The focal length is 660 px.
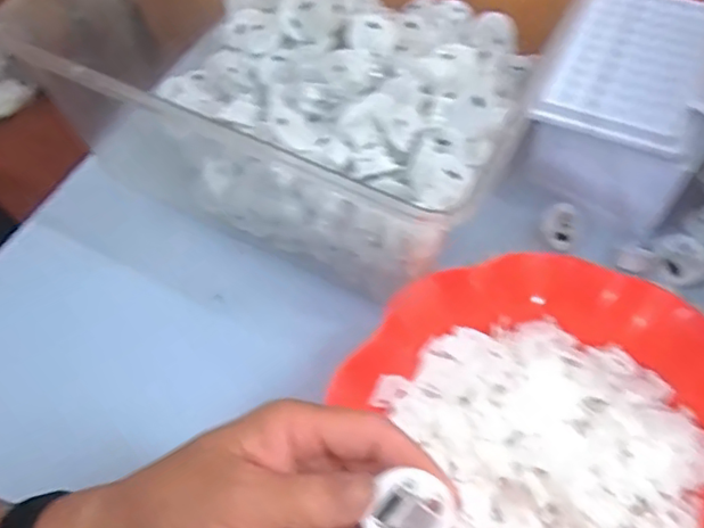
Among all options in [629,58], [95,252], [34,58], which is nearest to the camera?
[34,58]

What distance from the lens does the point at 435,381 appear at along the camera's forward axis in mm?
380

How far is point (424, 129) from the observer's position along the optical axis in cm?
39.4

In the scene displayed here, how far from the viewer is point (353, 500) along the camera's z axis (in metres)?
0.238

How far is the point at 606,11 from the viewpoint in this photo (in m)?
0.463

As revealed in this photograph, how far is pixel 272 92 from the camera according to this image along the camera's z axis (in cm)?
43.2

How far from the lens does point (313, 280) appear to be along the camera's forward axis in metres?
0.449

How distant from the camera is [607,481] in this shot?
13.98 inches

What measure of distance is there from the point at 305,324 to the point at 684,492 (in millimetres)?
246

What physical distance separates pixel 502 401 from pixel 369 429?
14.6 cm

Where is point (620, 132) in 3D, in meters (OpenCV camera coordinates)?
(0.163, -0.080, 0.416)

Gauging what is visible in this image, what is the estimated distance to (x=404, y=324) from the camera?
37.5 centimetres

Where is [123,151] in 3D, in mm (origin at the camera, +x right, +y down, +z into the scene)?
(-175, -86, 504)

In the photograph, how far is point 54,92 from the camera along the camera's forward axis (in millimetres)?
745

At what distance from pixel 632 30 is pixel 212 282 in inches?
13.21

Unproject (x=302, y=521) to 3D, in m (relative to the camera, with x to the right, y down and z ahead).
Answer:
(-0.018, 0.095, 0.240)

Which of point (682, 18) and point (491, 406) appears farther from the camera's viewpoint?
point (682, 18)

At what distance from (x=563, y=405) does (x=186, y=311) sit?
10.73 inches

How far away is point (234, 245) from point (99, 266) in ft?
0.371

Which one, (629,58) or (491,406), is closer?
(491,406)

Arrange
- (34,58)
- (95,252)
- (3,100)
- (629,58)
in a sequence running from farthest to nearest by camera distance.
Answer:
(3,100)
(95,252)
(629,58)
(34,58)

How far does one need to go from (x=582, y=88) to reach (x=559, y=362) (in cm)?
18.0

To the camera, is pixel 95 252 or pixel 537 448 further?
pixel 95 252
